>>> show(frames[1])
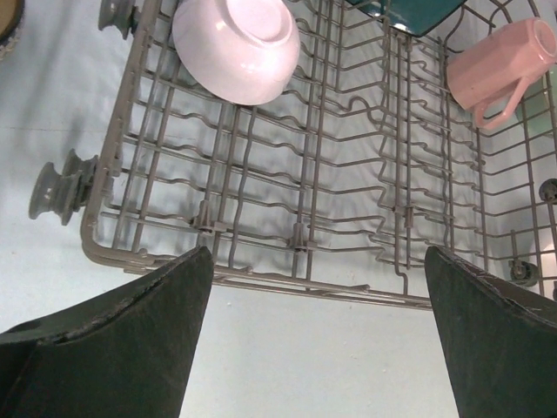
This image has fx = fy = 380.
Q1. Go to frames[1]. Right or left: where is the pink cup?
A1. right

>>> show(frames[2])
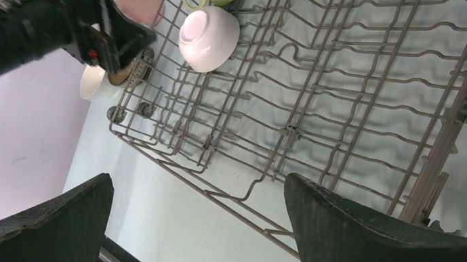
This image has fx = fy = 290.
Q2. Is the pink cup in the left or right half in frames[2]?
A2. left

